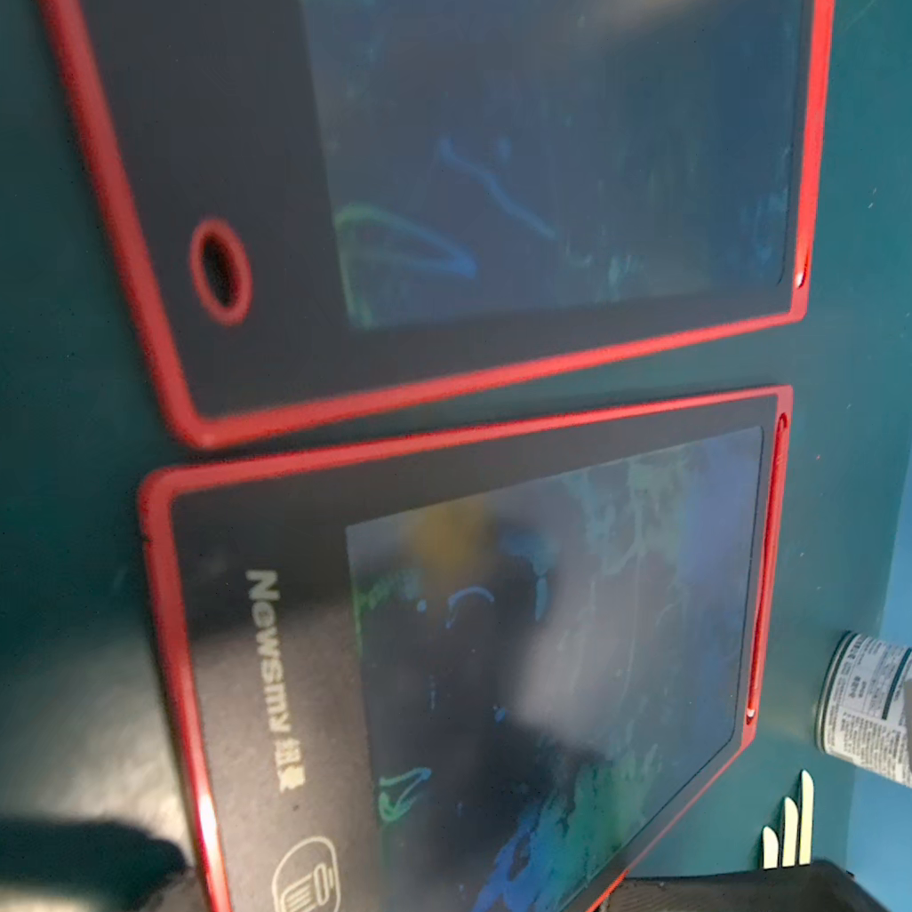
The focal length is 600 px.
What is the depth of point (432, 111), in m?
0.10
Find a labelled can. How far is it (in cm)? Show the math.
Location: (860, 704)
Edge pixels: (860, 767), (911, 647)
Span in the image = √((911 - 860)² + (767 - 647)²) = 130 px
True span ≈ 6.8 cm
Distance from the camera = focal length × true span / span in the image = 600 × 6.8 / 130 = 31.4 cm
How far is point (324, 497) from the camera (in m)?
0.10
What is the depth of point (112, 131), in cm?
6.9
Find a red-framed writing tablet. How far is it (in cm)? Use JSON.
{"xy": [470, 695], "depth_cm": 13.1}
